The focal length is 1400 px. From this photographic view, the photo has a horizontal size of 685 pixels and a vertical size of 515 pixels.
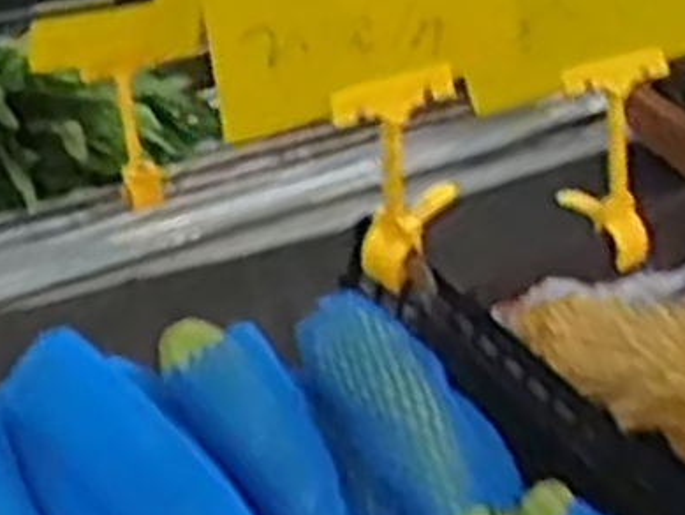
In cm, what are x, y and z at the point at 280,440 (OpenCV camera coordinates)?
(-3.9, 11.6, 89.0)

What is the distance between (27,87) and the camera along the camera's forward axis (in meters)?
1.556

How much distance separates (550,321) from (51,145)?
2.436ft

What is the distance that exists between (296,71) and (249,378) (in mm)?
201

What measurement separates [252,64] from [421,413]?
246mm

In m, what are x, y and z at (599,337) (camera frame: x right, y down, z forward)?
(0.185, 0.058, 1.016)

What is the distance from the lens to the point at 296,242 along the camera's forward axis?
1174 millimetres

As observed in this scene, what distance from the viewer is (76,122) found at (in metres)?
1.587

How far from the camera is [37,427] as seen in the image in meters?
0.850

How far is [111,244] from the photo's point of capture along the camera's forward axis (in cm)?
145.9

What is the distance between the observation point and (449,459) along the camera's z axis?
88.3 cm

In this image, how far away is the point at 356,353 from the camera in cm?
91.6

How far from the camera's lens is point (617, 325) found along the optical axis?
1.018 meters

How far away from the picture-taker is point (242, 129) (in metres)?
0.917

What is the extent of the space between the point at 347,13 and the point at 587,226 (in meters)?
0.388

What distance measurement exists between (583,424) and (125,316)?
0.399m

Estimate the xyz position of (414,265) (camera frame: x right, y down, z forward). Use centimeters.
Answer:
(5.2, 0.6, 101.7)
